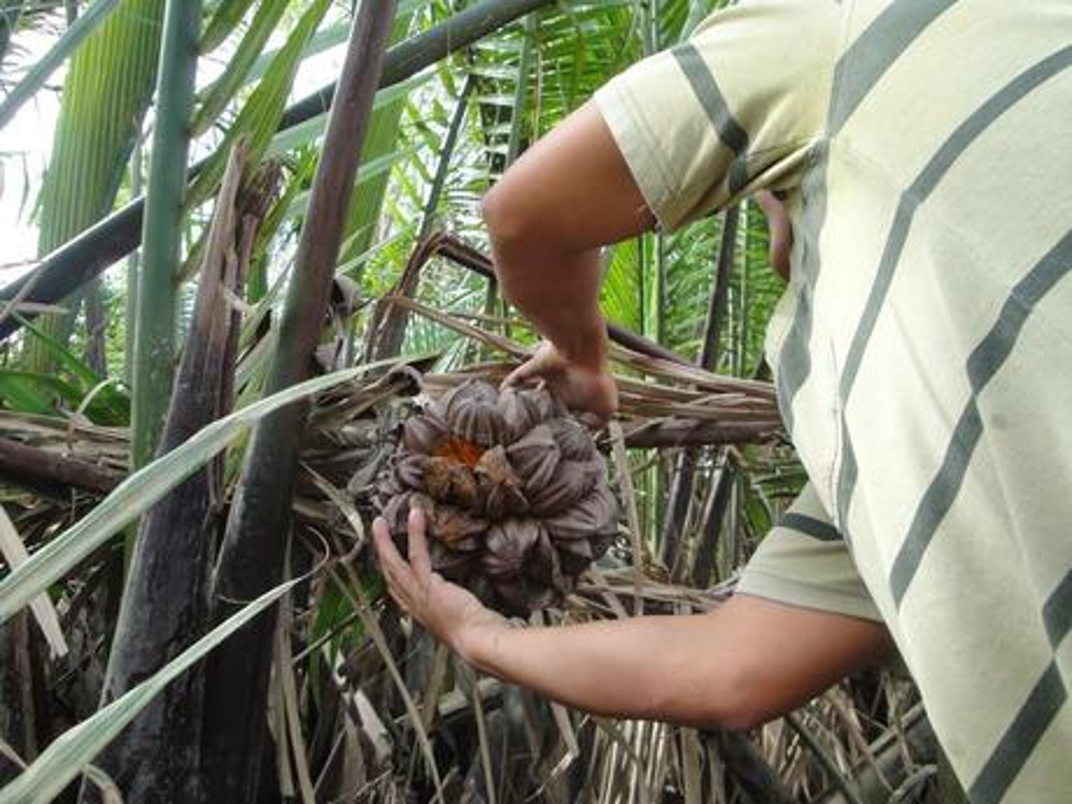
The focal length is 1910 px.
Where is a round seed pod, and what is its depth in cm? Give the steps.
Location: (502, 495)
Opposite edges: (411, 418), (586, 567)
Apparent size = sqrt((586 - 411)^2 + (567 - 418)^2) = 230 px
Physical size ≈ 25.0 cm
Depth = focal length * physical size / apparent size = 1910 * 25.0 / 230 = 207.6 cm
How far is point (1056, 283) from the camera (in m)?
1.663
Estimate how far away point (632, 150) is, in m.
1.854
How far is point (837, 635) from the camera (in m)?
1.934
